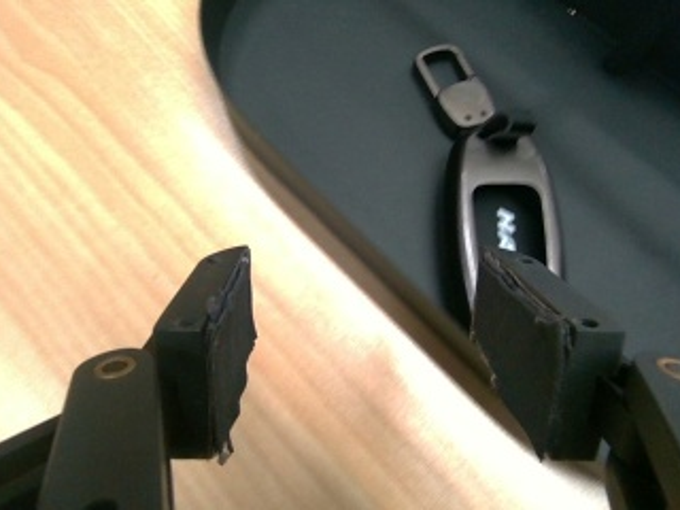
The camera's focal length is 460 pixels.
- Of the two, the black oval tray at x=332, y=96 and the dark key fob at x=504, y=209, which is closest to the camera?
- the dark key fob
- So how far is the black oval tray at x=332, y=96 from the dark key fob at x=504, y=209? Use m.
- 0.086 m
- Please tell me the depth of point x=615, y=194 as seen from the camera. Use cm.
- 18.8 cm
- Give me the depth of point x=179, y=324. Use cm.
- 6.9 cm
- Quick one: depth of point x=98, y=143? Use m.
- 0.191 m
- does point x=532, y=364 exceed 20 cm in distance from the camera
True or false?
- false
